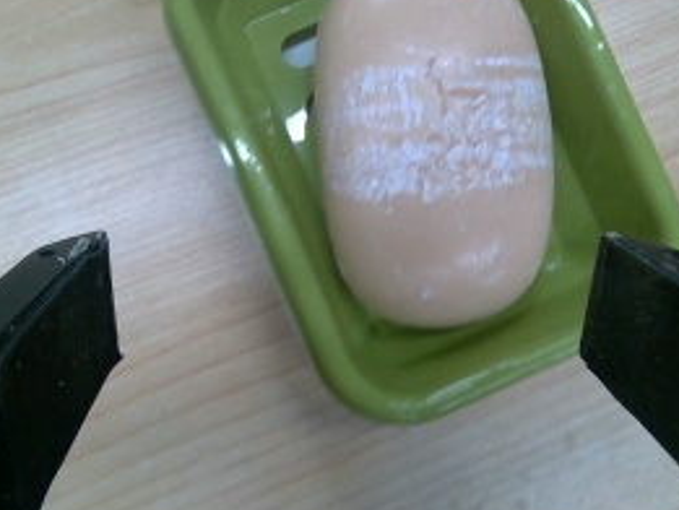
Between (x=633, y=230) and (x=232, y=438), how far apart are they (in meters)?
0.118

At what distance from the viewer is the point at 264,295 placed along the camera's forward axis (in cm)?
16.1

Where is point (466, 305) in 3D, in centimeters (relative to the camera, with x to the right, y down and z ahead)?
(3.0, 1.2, 13.6)

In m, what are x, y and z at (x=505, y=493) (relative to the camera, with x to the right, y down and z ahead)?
(0.047, 0.068, 0.166)

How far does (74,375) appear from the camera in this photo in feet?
0.265

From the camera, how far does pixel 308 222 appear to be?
14.7 cm

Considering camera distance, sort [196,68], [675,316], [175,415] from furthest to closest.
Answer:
[175,415] → [196,68] → [675,316]

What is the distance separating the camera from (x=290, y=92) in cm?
15.2

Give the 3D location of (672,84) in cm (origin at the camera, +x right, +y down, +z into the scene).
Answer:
(9.9, -5.1, 17.6)

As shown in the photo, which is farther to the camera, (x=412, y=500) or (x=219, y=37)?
(x=412, y=500)

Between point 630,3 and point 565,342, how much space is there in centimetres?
11.0

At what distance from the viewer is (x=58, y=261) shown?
0.268 feet

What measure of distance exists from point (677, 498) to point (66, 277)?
178mm

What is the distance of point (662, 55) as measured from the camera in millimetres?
176

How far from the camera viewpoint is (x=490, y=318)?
0.147m

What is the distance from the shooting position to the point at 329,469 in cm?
16.1

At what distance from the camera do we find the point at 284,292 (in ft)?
0.417

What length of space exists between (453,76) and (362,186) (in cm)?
3.2

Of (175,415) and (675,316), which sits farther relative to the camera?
(175,415)

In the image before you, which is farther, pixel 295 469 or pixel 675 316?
pixel 295 469

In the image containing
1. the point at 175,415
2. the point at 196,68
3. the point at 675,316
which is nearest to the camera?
the point at 675,316

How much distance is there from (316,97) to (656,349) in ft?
0.285

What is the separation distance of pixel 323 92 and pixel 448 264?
0.160 ft
